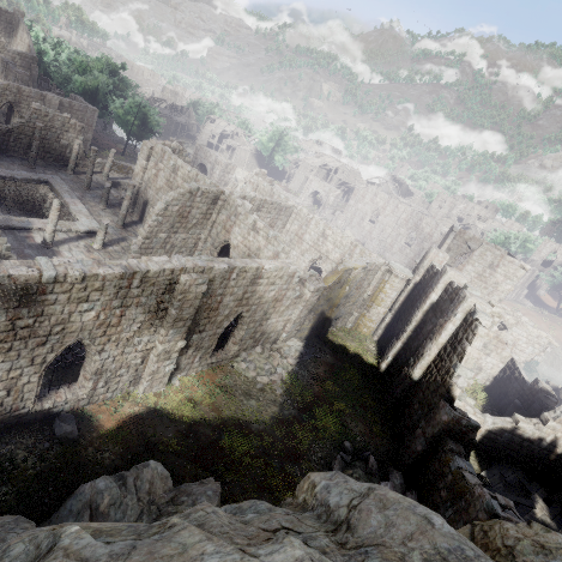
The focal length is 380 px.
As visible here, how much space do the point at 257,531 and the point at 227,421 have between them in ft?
41.6

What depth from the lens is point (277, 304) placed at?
21.6m

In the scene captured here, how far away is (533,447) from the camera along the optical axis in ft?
77.0

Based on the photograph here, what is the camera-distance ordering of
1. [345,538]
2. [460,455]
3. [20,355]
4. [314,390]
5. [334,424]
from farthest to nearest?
[314,390] → [334,424] → [460,455] → [20,355] → [345,538]

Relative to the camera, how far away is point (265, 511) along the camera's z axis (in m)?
6.42

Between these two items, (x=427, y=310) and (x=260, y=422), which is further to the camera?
(x=427, y=310)

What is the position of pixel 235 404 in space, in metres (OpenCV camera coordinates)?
(-2.28, 6.02, 18.76)

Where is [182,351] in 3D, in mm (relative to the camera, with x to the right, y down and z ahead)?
(-4614, 3276, 17600)

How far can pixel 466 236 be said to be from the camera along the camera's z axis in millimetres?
39261

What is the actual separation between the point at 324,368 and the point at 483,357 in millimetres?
14843

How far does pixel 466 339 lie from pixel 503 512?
8591 millimetres

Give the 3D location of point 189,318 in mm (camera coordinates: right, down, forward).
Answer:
(-3900, 1564, 16035)

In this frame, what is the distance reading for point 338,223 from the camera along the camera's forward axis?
74954 millimetres

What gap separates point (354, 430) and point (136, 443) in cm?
1136

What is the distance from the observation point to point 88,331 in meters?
12.8

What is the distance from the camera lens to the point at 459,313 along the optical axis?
21194 mm

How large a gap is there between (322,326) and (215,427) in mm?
13027

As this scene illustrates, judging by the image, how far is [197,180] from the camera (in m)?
29.1

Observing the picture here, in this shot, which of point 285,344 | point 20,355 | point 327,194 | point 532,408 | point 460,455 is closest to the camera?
point 20,355

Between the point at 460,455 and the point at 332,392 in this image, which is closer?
the point at 460,455

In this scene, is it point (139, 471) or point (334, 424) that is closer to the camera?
point (139, 471)

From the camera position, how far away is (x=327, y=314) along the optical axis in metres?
27.7

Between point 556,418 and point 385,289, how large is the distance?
42.8 feet
